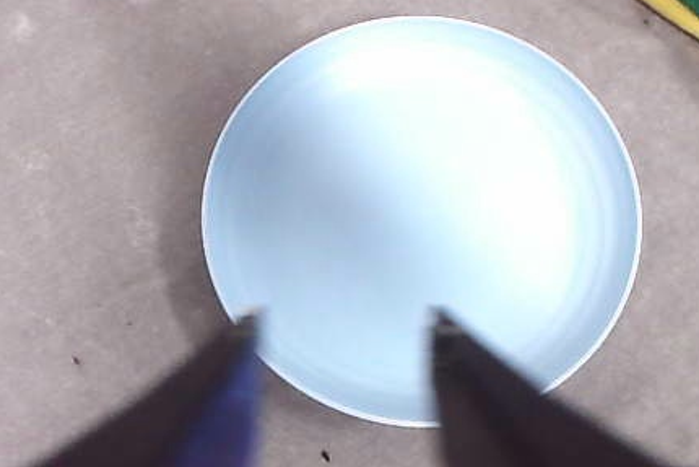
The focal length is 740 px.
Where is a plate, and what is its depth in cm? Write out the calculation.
Position in the image: (416, 165)
Edge pixels: (213, 279), (625, 154)
Span in the image = √((625 - 213)² + (279 - 154)²) = 431 px
True span ≈ 19.9 cm
Depth = focal length × true span / span in the image = 740 × 19.9 / 431 = 34.2 cm
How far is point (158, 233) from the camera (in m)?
0.369
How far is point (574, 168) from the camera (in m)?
0.355
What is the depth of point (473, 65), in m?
0.379
